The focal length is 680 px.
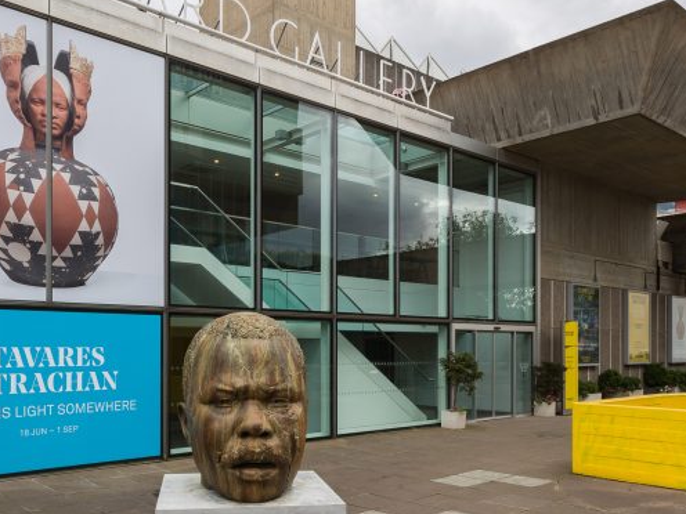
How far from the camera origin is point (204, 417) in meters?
7.85

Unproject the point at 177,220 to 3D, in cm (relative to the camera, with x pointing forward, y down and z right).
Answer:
(1220, -67, -303)

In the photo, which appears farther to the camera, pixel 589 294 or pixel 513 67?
pixel 589 294

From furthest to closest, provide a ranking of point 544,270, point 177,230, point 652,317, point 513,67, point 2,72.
point 652,317 → point 544,270 → point 513,67 → point 177,230 → point 2,72

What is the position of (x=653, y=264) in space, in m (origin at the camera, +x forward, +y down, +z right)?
(27.01, 0.22, 11.21)

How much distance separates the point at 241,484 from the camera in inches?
307

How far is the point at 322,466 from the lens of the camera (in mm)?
11666

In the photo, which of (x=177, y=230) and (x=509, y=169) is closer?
(x=177, y=230)

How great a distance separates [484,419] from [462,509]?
10587 mm

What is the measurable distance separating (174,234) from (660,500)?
27.4 ft

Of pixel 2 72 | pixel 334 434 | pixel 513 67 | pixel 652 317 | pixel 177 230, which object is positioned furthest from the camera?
pixel 652 317

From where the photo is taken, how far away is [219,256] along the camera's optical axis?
1296 centimetres

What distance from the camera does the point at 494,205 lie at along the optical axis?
19853 mm

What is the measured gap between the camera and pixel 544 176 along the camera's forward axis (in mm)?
21603

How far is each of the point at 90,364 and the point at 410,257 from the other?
8797mm

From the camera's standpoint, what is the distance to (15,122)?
1001 centimetres

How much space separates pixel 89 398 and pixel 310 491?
4.27 metres

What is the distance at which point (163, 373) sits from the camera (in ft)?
38.7

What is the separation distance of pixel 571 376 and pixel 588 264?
4.44m

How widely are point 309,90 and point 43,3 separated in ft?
19.8

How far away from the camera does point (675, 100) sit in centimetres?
1716

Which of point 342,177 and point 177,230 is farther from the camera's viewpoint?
point 342,177

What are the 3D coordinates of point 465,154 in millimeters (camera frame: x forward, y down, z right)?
(19055, -2809, 3244)
